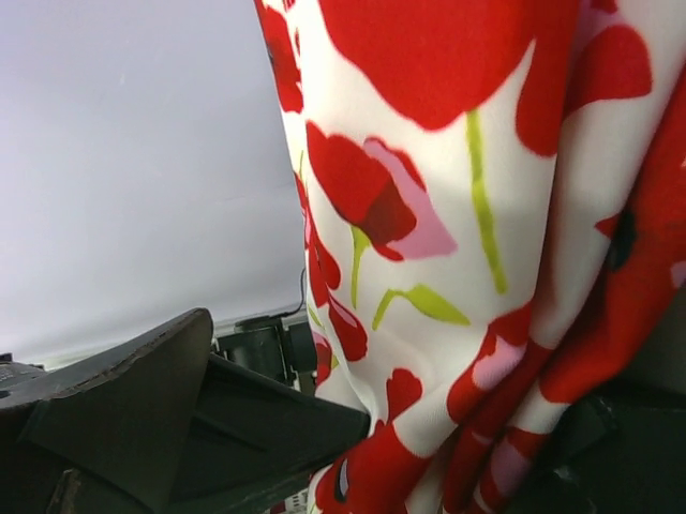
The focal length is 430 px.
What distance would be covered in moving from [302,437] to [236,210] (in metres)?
0.610

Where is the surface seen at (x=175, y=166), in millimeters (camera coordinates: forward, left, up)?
(645, 260, 143)

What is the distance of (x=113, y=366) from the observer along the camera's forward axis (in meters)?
0.091

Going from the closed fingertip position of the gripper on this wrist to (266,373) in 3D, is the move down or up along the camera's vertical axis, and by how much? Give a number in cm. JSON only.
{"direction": "down", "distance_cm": 11.0}

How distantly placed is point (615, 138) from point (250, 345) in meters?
0.460

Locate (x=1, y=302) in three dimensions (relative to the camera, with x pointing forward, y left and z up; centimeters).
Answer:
(70.3, 57.7, -7.1)

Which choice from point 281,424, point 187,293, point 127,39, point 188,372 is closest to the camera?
point 188,372

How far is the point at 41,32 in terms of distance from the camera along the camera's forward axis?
49.7 cm

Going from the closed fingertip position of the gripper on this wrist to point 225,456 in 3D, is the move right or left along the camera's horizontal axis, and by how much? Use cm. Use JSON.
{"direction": "left", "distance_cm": 3.9}

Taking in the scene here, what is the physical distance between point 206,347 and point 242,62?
0.532 meters

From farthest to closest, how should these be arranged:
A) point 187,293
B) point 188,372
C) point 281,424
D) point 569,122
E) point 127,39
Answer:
point 187,293 → point 127,39 → point 281,424 → point 188,372 → point 569,122

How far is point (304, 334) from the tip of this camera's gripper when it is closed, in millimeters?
366

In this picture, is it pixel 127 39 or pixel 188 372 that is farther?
pixel 127 39

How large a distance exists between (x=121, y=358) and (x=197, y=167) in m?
0.610

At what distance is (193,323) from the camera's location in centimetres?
13.0

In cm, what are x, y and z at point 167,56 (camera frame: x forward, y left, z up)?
(54.5, 23.0, 26.5)

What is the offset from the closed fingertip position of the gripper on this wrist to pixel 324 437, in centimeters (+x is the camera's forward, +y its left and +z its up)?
(0.7, 0.2, -4.6)

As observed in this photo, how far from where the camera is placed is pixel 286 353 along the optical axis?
1.640 feet

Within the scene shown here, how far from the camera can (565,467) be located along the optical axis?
0.240 feet

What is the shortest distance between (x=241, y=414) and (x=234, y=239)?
2.043 ft

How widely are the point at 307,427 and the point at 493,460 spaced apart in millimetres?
76

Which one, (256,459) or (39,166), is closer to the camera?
(256,459)

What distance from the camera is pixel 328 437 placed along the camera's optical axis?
0.510ft

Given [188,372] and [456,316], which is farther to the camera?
[188,372]

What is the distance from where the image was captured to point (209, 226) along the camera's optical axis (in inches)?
28.70

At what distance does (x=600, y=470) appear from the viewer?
0.216 ft

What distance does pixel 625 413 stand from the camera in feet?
0.199
